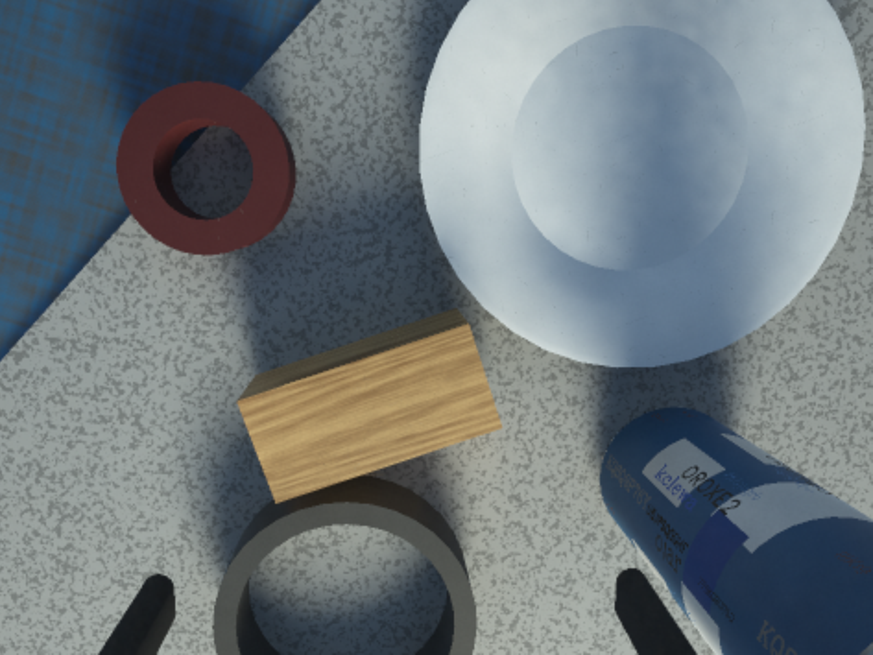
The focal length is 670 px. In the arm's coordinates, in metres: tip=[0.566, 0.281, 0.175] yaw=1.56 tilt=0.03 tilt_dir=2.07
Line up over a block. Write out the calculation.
Block: pixel (368, 404)
Where the gripper would land: (388, 426)
Error right in the picture: about -0.007 m
Error up in the picture: about 0.008 m
Picture right, in the arm's axes = (cos(yaw), sin(yaw)) = (cos(1.56), sin(1.56)) = (0.011, 1.000)
Picture up, in the arm's axes = (-sin(yaw), cos(yaw)) = (-1.000, 0.011)
Move = error right * picture right + error up * picture up = -0.007 * (0.011, 1.000) + 0.008 * (-1.000, 0.011) = (-0.008, -0.007) m
New position = tip + move = (0.566, 0.281) + (-0.008, -0.007) = (0.558, 0.274) m
Length of the move = sqrt((-0.008)^2 + (-0.007)^2) = 0.011 m
Lined up before the move (within 0.02 m)? 0.011 < 0.02, so yes
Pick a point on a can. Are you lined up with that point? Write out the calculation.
Can: pixel (741, 537)
Where the gripper would land: (388, 426)
Error right in the picture: about 0.086 m
Error up in the picture: about -0.011 m
Picture right, in the arm's axes = (cos(yaw), sin(yaw)) = (cos(1.56), sin(1.56)) = (0.011, 1.000)
Picture up, in the arm's axes = (-sin(yaw), cos(yaw)) = (-1.000, 0.011)
Move = error right * picture right + error up * picture up = 0.086 * (0.011, 1.000) + (-0.011) * (-1.000, 0.011) = (0.012, 0.086) m
New position = tip + move = (0.566, 0.281) + (0.012, 0.086) = (0.578, 0.367) m
Length of the move = sqrt(0.012^2 + 0.086^2) = 0.087 m
Lined up (within 0.02 m)? 0.087 >= 0.02, so no
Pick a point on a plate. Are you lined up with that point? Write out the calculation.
Plate: pixel (641, 146)
Where the gripper would land: (388, 426)
Error right in the picture: about 0.089 m
Error up in the picture: about 0.090 m
Picture right, in the arm's axes = (cos(yaw), sin(yaw)) = (cos(1.56), sin(1.56)) = (0.011, 1.000)
Picture up, in the arm's axes = (-sin(yaw), cos(yaw)) = (-1.000, 0.011)
Move = error right * picture right + error up * picture up = 0.089 * (0.011, 1.000) + 0.090 * (-1.000, 0.011) = (-0.089, 0.090) m
New position = tip + move = (0.566, 0.281) + (-0.089, 0.090) = (0.477, 0.371) m
Length of the move = sqrt((-0.089)^2 + 0.090^2) = 0.127 m
Lined up (within 0.02 m)? 0.127 >= 0.02, so no
